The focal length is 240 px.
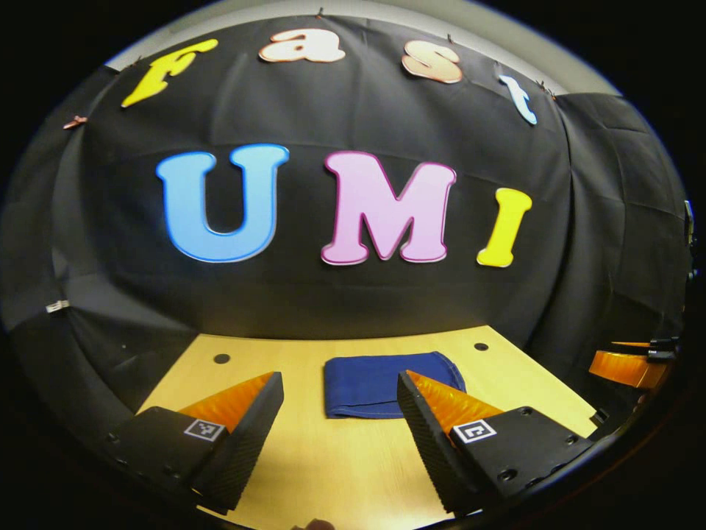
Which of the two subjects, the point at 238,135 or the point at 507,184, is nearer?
the point at 238,135

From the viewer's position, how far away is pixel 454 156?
0.530 meters

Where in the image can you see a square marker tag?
(204,430)

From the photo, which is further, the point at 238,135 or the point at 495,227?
the point at 495,227

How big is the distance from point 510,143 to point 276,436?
3.539 ft

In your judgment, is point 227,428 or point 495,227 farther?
point 495,227

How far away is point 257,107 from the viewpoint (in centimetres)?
40.0

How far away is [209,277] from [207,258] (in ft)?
0.224

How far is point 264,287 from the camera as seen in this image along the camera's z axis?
583mm

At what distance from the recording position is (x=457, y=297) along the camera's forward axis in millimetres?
710

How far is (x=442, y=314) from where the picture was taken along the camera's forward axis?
2.413ft

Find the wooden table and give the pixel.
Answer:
(344, 464)

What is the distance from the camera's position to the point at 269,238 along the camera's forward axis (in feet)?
1.713

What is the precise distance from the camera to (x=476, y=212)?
23.71 inches

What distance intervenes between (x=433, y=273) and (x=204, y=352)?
2.464 ft

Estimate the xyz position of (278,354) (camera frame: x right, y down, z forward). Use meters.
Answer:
(-0.222, 0.305, 0.634)

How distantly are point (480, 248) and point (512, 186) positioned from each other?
25.8 cm

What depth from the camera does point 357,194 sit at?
52.2 centimetres

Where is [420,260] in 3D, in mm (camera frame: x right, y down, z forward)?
(183, -15, 621)

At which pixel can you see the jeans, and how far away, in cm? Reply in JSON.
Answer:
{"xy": [381, 384], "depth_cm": 52.2}
